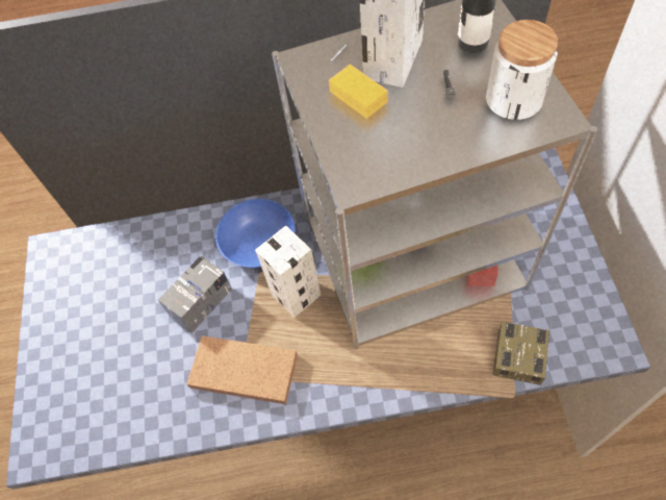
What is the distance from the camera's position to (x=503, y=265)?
1.281 metres

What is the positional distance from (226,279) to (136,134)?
45.4 cm

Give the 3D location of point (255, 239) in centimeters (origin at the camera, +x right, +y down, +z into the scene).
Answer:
(-16.6, -2.3, 137.0)

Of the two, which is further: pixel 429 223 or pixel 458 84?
pixel 429 223

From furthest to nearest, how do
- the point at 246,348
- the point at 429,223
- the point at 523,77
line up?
the point at 246,348 → the point at 429,223 → the point at 523,77

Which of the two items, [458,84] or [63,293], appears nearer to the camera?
[458,84]

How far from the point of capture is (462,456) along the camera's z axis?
1.880 meters

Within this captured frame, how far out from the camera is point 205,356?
122.3 centimetres

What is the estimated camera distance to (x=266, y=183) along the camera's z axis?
1.719 metres

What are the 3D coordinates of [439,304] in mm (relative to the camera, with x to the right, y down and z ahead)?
(208, 107, 1249)

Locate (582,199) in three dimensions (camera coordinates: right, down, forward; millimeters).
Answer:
(590, -119, 1514)

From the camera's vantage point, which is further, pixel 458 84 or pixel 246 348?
pixel 246 348

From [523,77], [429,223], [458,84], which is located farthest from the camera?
[429,223]

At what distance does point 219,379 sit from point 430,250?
46.0cm

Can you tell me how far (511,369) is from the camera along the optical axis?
3.765 feet

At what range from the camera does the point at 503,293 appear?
49.25 inches

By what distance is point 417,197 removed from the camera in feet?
3.301

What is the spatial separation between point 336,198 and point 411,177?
10.2cm

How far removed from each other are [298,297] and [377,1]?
0.596 meters

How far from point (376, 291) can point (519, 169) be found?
311 millimetres

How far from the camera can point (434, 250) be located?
3.718ft

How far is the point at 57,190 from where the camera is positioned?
5.252 feet

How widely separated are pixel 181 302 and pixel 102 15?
55.8 centimetres
